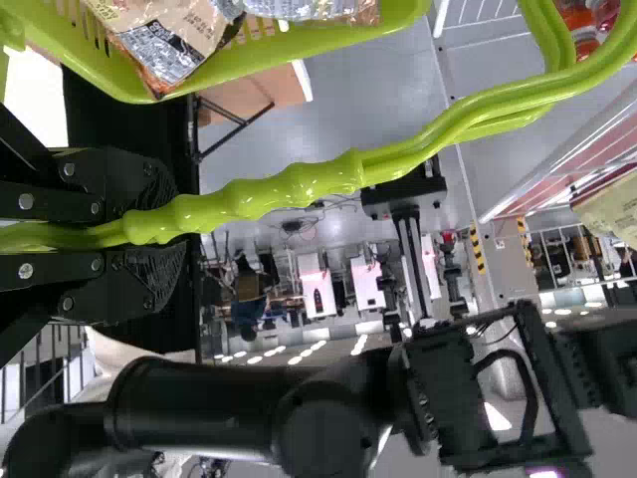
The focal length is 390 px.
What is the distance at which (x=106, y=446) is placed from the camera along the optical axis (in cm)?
31.6

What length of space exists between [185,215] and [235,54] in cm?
24.2

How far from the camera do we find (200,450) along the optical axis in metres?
0.29

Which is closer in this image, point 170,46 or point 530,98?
point 530,98

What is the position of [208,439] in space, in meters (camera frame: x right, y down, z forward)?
(-0.080, 0.150, 0.284)

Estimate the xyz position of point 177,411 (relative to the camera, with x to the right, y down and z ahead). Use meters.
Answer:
(-0.106, 0.133, 0.293)

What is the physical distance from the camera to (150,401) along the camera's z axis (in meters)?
0.30

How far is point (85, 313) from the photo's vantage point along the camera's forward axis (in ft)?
0.49

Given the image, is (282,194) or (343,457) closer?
(282,194)

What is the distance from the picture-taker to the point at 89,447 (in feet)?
1.03

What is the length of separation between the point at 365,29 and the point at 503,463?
1.093 ft

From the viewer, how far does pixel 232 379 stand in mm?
299

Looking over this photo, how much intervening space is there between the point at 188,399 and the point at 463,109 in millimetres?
273

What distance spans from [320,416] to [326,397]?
0.039ft

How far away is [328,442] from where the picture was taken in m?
0.24

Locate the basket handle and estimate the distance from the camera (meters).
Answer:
(270, 195), 0.154 meters

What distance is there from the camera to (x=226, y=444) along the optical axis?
0.28m

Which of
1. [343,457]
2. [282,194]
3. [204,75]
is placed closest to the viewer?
[282,194]
